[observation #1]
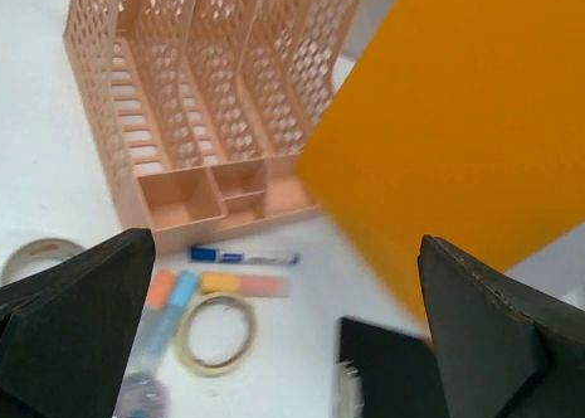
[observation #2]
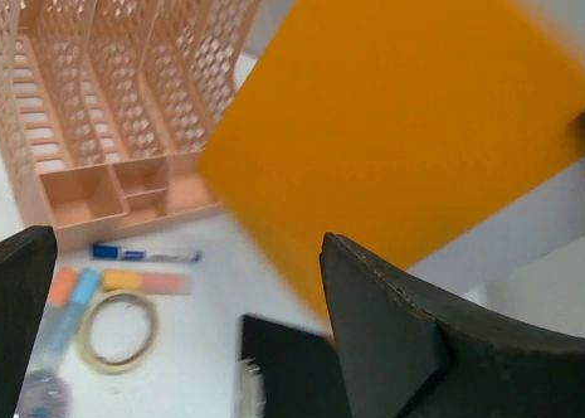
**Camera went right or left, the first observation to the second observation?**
right

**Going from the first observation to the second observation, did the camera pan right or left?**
right

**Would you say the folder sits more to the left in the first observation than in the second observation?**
no

